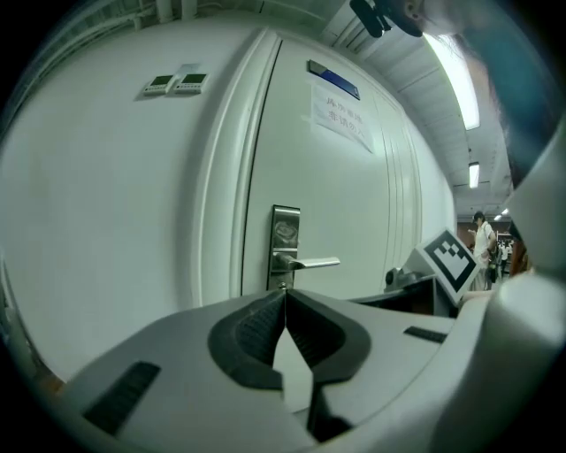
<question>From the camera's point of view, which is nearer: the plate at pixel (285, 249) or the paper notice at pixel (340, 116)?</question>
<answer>Of the plate at pixel (285, 249) and the paper notice at pixel (340, 116), the one in front from the camera's view is the plate.</answer>
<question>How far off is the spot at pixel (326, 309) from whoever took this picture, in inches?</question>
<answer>Looking through the camera, the spot at pixel (326, 309) is about 2.8 inches away.</answer>
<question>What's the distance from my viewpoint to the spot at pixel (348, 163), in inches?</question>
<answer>The depth of the spot at pixel (348, 163) is 15.5 inches.</answer>
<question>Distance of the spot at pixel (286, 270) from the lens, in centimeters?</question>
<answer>The camera is separated from the spot at pixel (286, 270) by 31.4 centimeters.</answer>
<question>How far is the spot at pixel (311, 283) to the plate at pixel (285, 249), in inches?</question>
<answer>The segment joining the spot at pixel (311, 283) and the plate at pixel (285, 249) has a length of 5.3 inches.</answer>
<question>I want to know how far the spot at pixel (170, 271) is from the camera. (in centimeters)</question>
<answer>The spot at pixel (170, 271) sits 23.1 centimeters from the camera.</answer>
